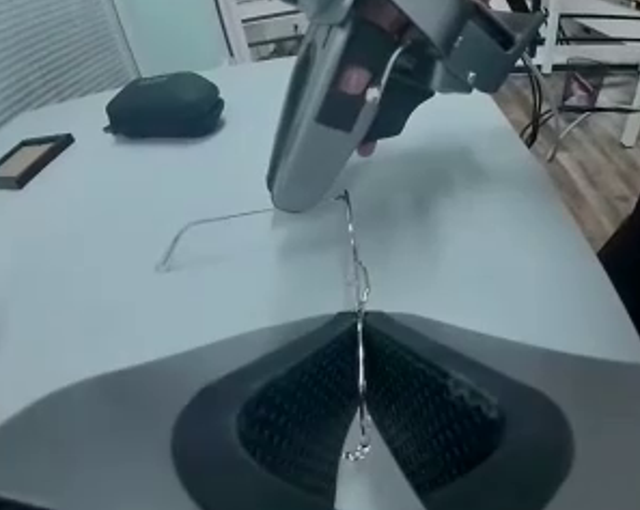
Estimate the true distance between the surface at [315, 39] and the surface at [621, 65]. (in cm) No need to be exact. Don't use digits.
Two hundred forty-seven centimetres.
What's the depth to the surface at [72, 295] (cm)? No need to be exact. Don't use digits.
Twenty-two centimetres.
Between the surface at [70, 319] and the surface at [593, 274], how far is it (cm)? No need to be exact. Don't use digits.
Thirty-three centimetres.
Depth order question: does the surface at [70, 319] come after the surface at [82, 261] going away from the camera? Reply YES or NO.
NO.
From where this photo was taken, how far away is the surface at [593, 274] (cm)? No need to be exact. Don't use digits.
Fifteen centimetres.
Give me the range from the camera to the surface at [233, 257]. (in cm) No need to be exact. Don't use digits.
Twenty-two centimetres.
